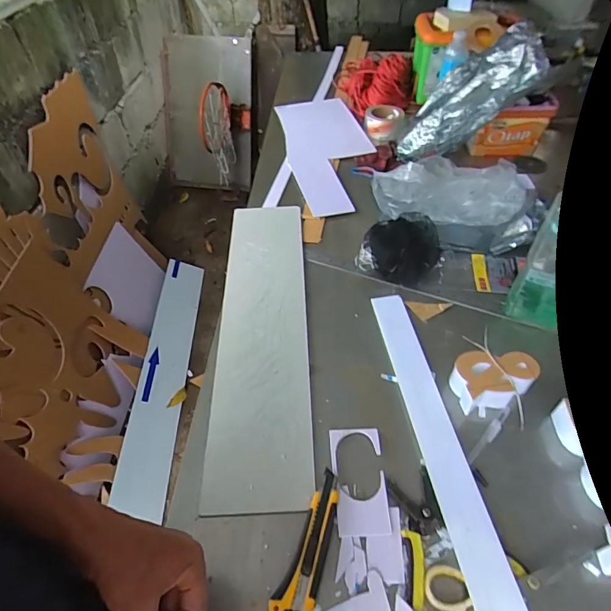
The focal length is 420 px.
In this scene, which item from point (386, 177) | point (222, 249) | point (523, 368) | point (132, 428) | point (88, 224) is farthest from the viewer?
point (222, 249)

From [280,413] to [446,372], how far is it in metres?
0.249

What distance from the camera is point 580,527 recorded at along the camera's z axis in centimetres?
48.2

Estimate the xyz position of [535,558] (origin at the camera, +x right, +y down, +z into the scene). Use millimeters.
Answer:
(250, 275, 458)

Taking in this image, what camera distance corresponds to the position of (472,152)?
108.0 cm

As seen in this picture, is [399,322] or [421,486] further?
[399,322]

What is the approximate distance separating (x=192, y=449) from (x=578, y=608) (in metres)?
0.458

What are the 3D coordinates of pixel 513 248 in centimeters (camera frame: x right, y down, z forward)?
(38.9, -10.7, 79.0)

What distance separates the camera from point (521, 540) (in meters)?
0.471

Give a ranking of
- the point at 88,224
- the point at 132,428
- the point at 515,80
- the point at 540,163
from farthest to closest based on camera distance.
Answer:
1. the point at 88,224
2. the point at 132,428
3. the point at 540,163
4. the point at 515,80

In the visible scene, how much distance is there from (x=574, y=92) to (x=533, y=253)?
0.984m

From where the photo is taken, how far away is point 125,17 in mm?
1695

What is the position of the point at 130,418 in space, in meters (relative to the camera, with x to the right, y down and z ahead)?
(-0.563, 0.364, 1.359)

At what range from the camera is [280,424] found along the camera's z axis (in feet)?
1.871

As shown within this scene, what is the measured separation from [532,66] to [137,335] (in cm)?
137.9

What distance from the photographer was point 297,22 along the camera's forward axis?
7.448 ft

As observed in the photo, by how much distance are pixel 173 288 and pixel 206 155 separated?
2.420 feet

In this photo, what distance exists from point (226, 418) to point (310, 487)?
0.148m

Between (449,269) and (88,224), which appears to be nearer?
(449,269)

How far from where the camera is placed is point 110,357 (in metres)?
1.417

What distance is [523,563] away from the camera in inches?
17.70

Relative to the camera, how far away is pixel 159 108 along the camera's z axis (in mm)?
2201
